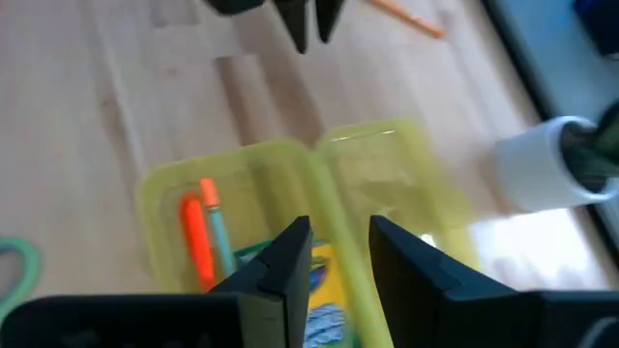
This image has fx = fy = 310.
### Where the green pencil @ (218, 232) currently is, that's where the orange marker @ (194, 240) should go; what's the move in the camera's left/right, up/down and forward/back directions?
0.016 m to the right, 0.004 m up and 0.011 m forward

### Left or right: which way does the open case @ (289, 184) travel to reach the orange marker @ (194, 240) in this shot?
left

### Direction in the image for moving the orange marker @ (194, 240) to the open case @ (289, 184)? Answer up or down.
up

